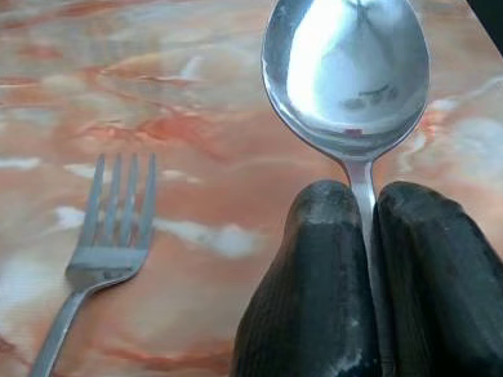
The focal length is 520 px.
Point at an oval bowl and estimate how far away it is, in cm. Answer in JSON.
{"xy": [346, 54], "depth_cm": 12.8}
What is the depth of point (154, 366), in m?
0.133
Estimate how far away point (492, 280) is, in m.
0.066
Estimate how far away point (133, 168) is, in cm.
20.4
